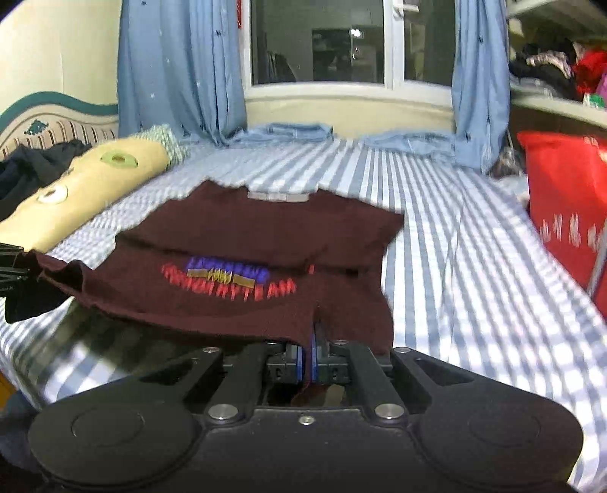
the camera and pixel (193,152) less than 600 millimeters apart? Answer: no
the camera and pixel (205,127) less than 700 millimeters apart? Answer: no
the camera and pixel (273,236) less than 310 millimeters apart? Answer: no
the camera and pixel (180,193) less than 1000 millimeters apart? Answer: yes
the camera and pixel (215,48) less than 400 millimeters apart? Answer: no
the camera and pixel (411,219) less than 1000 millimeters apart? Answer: yes
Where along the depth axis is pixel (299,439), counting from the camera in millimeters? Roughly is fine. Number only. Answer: 48
